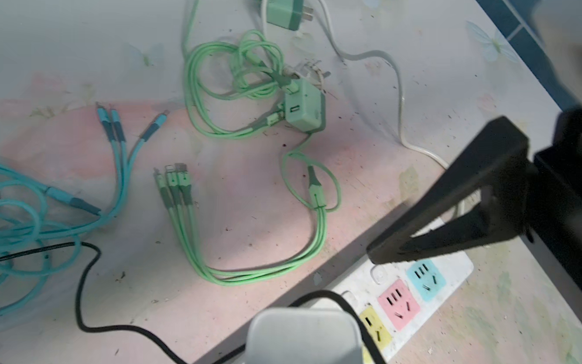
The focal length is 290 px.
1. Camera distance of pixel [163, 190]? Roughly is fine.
28cm.
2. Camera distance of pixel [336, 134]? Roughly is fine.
37cm.
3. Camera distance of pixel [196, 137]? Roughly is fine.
32cm.
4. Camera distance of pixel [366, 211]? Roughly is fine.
33cm.
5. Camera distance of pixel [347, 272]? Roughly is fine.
27cm.
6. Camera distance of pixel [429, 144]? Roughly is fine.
40cm.
